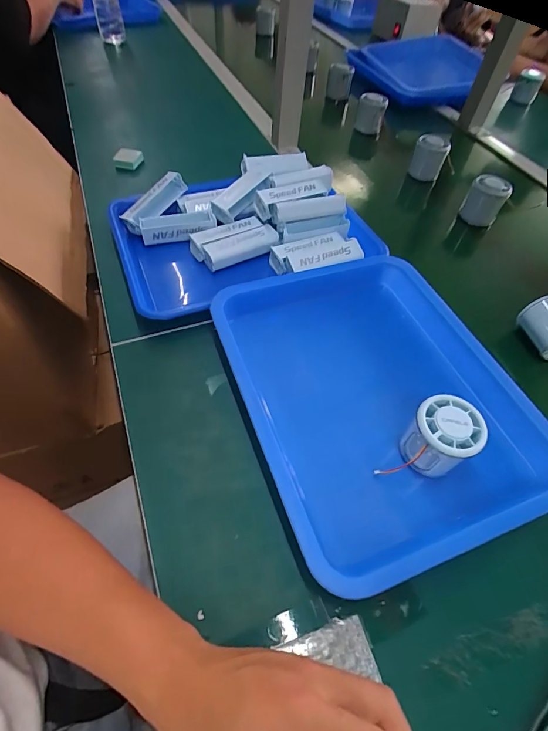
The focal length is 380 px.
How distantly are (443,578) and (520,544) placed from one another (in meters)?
0.08

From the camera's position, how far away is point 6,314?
448mm

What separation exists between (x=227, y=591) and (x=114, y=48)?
147.1cm

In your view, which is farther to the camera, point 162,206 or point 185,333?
point 162,206

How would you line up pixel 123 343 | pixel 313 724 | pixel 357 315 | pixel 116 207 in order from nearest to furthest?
pixel 313 724, pixel 123 343, pixel 357 315, pixel 116 207

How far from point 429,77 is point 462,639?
1.44m

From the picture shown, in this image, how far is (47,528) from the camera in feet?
0.96

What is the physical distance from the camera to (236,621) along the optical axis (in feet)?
0.94

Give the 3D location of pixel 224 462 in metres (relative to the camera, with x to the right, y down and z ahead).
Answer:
(-0.047, 0.092, 0.365)

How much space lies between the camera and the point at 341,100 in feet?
2.90

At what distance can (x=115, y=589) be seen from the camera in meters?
0.27

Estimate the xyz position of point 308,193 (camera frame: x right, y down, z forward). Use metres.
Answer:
(0.047, -0.237, 0.530)

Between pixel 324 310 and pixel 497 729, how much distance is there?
399 mm

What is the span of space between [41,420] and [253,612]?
19.34 inches

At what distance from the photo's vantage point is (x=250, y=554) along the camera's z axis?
315 mm

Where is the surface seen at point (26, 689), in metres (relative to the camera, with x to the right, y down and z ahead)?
(-0.191, 0.249, 0.295)

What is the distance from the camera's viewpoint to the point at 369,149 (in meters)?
0.84

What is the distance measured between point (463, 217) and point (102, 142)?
0.74 m

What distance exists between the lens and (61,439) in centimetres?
66.1

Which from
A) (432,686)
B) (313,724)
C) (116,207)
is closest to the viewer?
(313,724)

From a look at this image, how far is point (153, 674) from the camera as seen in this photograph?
0.23 metres

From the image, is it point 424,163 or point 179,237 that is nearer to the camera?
point 179,237
